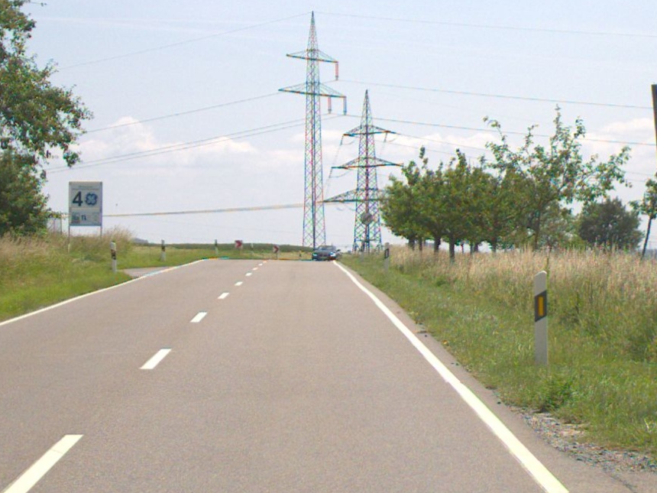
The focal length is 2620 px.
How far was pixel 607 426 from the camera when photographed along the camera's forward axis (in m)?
19.6

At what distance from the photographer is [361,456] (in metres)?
16.9

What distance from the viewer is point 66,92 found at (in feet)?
205

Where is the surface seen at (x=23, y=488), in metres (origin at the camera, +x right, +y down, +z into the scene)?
(-1.73, 1.36, 14.89)

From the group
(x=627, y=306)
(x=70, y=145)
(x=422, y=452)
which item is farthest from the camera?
(x=70, y=145)

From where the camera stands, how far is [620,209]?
63210 mm

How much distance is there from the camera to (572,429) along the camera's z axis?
64.5ft

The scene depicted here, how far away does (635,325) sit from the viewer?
3394cm

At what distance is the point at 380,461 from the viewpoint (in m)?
16.6

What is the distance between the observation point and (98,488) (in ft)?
48.9

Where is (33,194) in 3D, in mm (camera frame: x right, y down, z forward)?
(-8116, -1413, 71964)

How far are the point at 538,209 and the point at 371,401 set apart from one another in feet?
170

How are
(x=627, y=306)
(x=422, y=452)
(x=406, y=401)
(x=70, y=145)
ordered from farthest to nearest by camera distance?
(x=70, y=145) → (x=627, y=306) → (x=406, y=401) → (x=422, y=452)

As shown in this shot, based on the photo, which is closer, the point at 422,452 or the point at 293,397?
the point at 422,452

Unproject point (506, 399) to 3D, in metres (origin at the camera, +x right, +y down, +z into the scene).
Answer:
(1.51, 1.28, 22.12)

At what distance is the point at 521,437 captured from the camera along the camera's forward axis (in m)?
18.4

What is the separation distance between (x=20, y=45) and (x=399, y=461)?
4666cm

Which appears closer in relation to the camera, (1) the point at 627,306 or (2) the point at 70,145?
(1) the point at 627,306

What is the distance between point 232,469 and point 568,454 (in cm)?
242

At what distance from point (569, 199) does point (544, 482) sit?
46.9 metres

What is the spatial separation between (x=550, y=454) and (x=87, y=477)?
11.0 ft

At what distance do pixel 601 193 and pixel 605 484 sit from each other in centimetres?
4759
